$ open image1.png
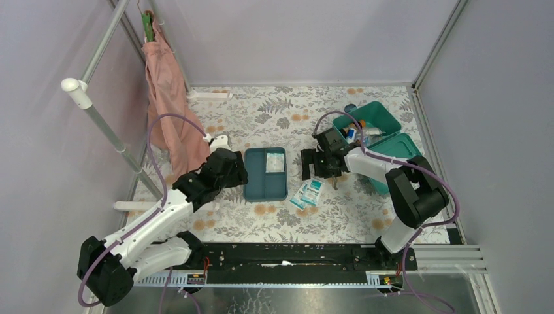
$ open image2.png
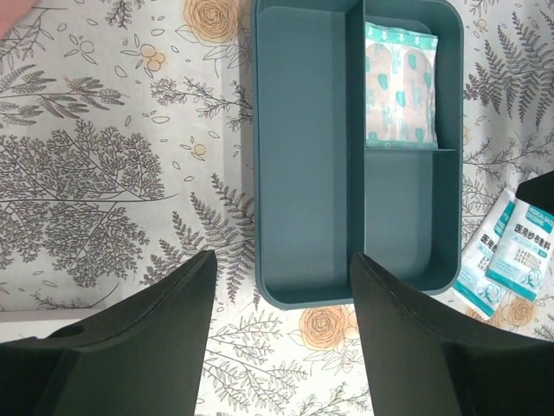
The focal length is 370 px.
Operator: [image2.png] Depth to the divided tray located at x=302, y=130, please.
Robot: 27.3 centimeters
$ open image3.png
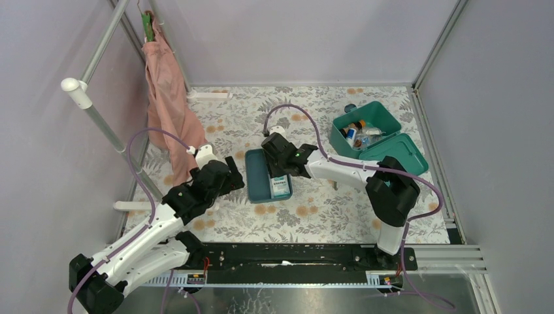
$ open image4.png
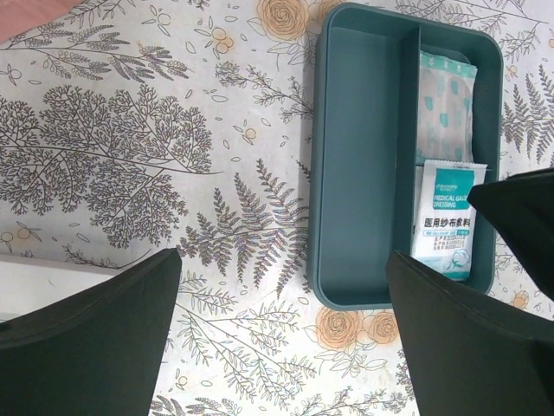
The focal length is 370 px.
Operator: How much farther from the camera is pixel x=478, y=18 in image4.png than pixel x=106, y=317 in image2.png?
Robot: 23.6 centimeters
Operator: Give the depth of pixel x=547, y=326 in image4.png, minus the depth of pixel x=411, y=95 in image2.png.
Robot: -21.3 centimeters
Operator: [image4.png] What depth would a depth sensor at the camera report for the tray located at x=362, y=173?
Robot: 29.0 centimeters
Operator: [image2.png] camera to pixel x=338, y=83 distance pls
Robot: 27.7 centimeters
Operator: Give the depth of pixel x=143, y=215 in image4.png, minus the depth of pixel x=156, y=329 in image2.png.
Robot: 16.9 centimeters
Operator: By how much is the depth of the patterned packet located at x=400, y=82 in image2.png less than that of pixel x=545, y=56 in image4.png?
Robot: 5.7 centimeters
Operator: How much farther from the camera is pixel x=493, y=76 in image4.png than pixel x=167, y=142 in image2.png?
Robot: 4.5 centimeters
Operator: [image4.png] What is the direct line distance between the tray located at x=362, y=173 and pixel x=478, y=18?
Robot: 18.0 centimeters
